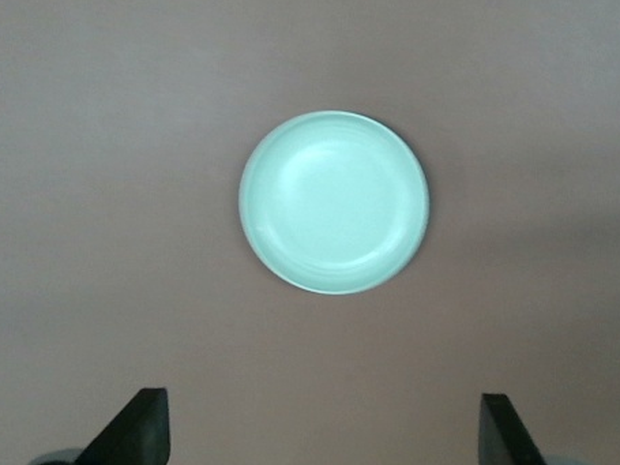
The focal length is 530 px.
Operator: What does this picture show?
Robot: A round mint green plate lies on a plain brownish-grey surface, with two dark gripper fingers at the bottom corners of the view.
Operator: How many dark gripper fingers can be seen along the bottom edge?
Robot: There are two dark gripper fingers.
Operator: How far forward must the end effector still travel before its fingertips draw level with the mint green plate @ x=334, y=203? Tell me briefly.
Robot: Around 43.2 cm forward.
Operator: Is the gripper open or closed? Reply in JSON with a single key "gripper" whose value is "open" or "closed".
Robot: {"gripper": "open"}
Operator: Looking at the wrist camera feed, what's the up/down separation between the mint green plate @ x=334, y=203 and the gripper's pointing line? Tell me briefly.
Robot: Roughly 4.2 cm up.
